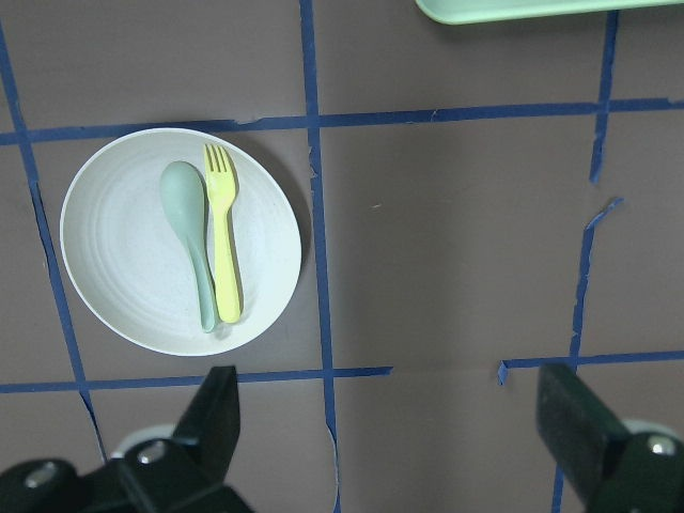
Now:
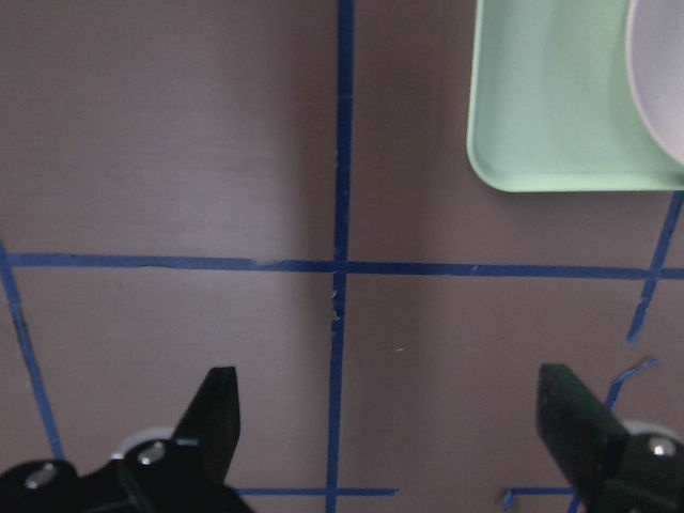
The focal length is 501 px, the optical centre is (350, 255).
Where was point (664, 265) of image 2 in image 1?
[611, 97]
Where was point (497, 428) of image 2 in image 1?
[482, 287]
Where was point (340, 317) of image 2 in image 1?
[317, 175]
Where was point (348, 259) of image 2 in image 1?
[319, 113]
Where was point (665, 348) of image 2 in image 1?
[630, 188]
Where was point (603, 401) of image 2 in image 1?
[580, 250]
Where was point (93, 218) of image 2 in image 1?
[97, 90]
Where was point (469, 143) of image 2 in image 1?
out of view
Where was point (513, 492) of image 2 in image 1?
[506, 364]
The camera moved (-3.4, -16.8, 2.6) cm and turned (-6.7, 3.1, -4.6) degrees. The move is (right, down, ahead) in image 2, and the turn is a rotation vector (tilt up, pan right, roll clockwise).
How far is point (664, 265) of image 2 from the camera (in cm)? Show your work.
Same point in image 1: (611, 97)
Lens distortion: small
Corrected for the turn = (611, 97) rotated by (6.7, -3.1, 4.6) degrees = (602, 56)
Parallax in y = 56 − 265 = -209 px
Pixels from centre = 56 − 255 = -199 px
Depth = (focal length × move down − pixels from centre × move ahead) ÷ parallax = (501 × (-16.8) − (-199) × 2.6) ÷ (-209) = (-8416.8 − (-517.4)) ÷ (-209) = -7899.4 ÷ (-209) = 37.8 cm
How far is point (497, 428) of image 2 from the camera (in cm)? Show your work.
Same point in image 1: (482, 287)
Lens distortion: small
Corrected for the turn = (482, 287) rotated by (6.7, -3.1, 4.6) degrees = (453, 238)
Parallax in y = 238 − 428 = -190 px
Pixels from centre = 238 − 255 = -17 px
Depth = (focal length × move down − pixels from centre × move ahead) ÷ parallax = (501 × (-16.8) − (-17) × 2.6) ÷ (-190) = (-8416.8 − (-44.2)) ÷ (-190) = -8372.6 ÷ (-190) = 44.1 cm
